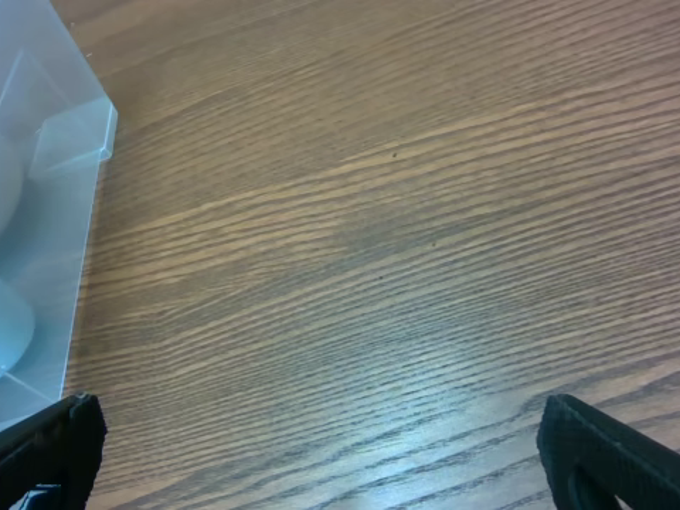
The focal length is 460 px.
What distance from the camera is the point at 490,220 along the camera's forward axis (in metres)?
0.24

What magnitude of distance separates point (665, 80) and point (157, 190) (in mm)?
324

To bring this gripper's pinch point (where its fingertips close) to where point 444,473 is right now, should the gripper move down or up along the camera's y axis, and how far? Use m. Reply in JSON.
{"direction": "down", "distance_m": 0.053}

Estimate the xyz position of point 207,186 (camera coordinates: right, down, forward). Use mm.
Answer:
(-91, -47, 309)

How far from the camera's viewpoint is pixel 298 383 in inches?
8.58

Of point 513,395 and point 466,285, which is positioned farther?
point 466,285

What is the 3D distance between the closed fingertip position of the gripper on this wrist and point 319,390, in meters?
0.12

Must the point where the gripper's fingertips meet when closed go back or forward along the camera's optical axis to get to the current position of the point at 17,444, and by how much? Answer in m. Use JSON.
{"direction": "back", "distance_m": 0.026}

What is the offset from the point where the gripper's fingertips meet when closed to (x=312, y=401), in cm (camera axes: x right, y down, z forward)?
(-0.8, 3.3, 11.7)

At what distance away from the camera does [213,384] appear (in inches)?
8.93

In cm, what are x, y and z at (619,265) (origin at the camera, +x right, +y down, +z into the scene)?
(12.8, 0.5, 21.6)

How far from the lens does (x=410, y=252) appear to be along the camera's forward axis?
9.65 inches

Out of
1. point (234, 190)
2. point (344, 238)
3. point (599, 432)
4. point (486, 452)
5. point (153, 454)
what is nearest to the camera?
point (599, 432)

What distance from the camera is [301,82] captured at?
35.0cm

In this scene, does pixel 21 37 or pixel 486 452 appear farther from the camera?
pixel 21 37

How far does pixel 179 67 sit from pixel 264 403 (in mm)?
326

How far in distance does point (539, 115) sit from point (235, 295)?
20.7cm

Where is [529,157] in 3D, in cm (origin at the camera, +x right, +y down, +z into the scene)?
(10.5, -5.4, 26.2)

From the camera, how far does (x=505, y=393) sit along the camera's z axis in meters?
0.20

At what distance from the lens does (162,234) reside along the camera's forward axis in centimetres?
29.3

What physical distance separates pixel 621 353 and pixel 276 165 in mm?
217

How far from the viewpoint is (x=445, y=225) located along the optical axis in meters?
0.25

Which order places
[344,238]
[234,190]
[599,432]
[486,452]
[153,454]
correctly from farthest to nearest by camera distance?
[234,190] → [344,238] → [153,454] → [486,452] → [599,432]

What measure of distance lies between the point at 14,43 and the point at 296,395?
259 mm

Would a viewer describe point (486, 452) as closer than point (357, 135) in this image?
Yes

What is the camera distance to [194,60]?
1.336 ft

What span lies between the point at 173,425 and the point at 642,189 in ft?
0.85
